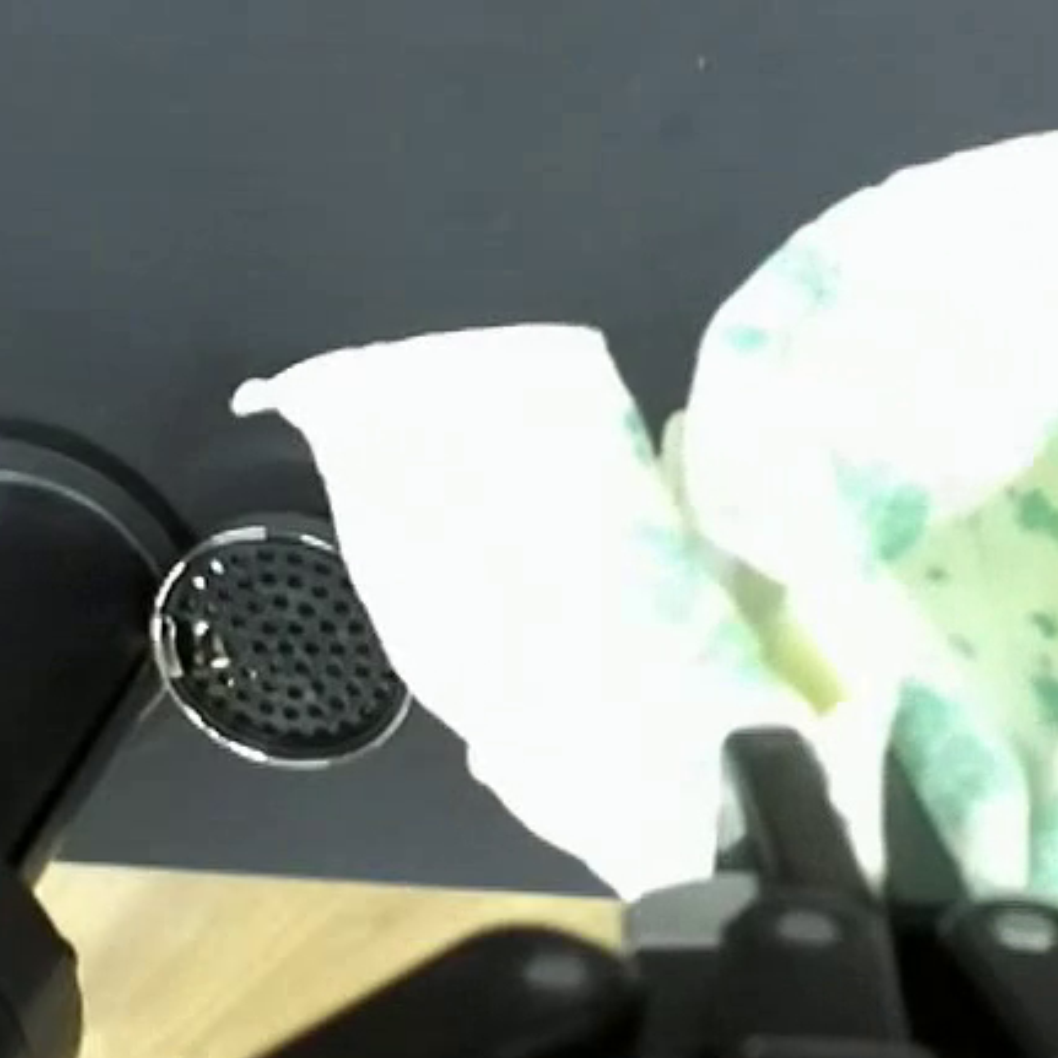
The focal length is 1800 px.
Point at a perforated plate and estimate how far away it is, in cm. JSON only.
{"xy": [271, 659], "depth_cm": 60.1}
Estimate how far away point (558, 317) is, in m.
0.56
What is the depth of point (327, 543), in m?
0.58
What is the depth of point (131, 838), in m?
0.68
